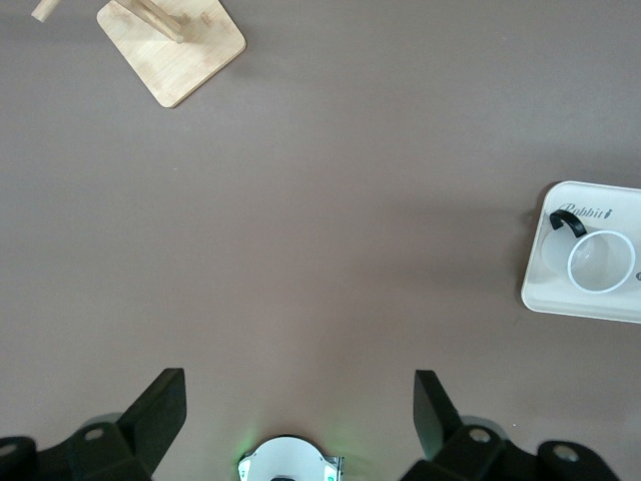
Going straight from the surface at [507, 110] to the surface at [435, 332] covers 378 mm.
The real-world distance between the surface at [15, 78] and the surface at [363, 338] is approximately 689 mm.
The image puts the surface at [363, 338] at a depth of 682 mm.
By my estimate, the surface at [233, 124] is 601 mm from the camera.
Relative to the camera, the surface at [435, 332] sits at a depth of 678 mm.
